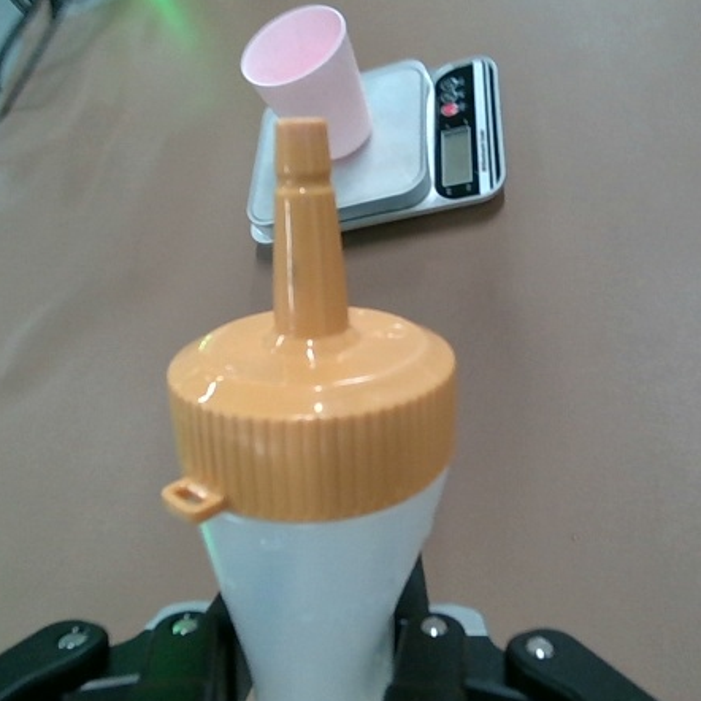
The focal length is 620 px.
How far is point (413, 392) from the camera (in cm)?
9.2
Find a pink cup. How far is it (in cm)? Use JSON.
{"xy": [306, 88], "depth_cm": 39.7}
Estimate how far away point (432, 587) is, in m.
0.340
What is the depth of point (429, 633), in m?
0.114
